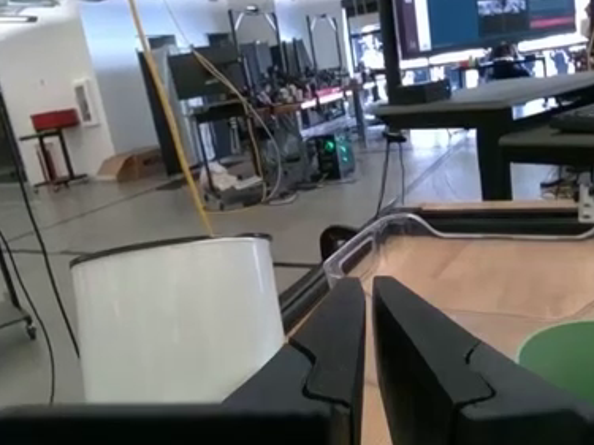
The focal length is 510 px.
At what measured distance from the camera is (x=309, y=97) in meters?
4.87

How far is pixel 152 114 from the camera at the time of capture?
5.84 meters

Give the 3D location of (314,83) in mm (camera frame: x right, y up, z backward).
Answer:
(172, 1352, -4921)

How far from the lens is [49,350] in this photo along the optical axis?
96.42 inches

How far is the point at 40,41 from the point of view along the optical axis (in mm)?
5545

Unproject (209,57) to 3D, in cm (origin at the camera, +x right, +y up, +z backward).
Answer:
(-76.9, 146.3, -452.2)

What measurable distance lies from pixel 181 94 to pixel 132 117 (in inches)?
56.44

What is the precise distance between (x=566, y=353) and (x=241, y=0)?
18.580 feet

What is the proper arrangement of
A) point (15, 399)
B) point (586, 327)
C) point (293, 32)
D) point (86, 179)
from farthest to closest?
point (86, 179)
point (293, 32)
point (15, 399)
point (586, 327)

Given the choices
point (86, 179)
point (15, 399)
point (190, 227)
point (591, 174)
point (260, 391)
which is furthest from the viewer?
point (86, 179)

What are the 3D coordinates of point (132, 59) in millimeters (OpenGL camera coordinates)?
(-1834, 1824, -5708)

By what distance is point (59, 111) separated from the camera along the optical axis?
574.4 cm

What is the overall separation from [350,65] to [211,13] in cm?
158.8

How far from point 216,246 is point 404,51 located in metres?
1.10

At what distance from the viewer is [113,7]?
5.52 meters

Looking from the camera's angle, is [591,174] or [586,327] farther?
[591,174]

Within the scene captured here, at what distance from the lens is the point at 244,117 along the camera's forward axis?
4.68 metres

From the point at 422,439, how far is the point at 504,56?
1.56m

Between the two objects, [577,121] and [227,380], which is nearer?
[227,380]

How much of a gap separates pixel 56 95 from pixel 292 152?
2.84m

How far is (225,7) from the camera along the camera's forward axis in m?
5.36

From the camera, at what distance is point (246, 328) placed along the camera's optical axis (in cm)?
24.6

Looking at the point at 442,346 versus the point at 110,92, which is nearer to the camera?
the point at 442,346
